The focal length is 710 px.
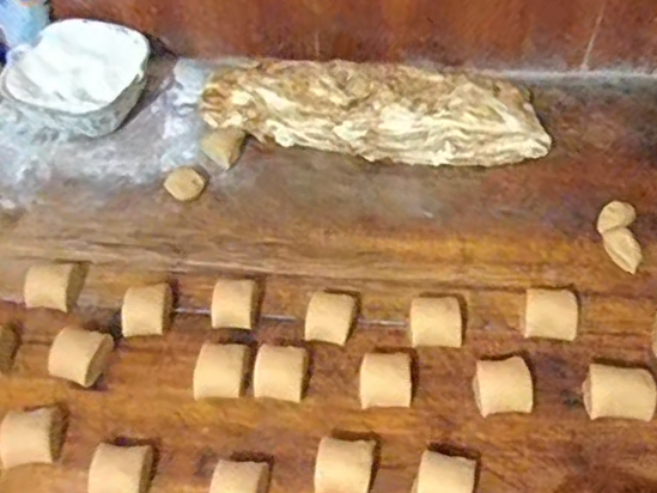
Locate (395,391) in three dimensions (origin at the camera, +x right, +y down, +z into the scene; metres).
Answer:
(0.071, 0.153, 0.745)

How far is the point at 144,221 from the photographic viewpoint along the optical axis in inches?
35.66

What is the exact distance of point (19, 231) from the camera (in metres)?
0.90

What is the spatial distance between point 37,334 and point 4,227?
0.18 metres

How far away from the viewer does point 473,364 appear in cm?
78.4

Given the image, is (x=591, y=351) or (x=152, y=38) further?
(x=152, y=38)

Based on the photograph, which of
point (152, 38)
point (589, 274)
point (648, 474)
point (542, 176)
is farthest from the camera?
point (152, 38)

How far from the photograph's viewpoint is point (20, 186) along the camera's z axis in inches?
37.31

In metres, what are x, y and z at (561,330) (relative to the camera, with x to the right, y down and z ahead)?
(0.261, 0.094, 0.794)

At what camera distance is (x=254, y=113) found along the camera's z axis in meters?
0.98

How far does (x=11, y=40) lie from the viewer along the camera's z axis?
1.02m

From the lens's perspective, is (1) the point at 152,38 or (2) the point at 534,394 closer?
(2) the point at 534,394

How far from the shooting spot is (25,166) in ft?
3.16

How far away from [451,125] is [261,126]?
0.26 m

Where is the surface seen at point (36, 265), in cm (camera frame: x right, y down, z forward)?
(-35.6, 2.3, 86.5)

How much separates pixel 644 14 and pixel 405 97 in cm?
37.3

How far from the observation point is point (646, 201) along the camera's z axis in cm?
91.4

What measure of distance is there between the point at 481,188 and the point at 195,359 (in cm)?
42.9

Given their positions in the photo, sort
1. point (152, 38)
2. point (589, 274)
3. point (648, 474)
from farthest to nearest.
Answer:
point (152, 38), point (589, 274), point (648, 474)

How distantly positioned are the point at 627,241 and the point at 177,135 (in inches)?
24.01

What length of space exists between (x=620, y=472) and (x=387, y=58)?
67.6 centimetres

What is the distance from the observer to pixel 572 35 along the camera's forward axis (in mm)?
1050

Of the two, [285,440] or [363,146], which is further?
[363,146]
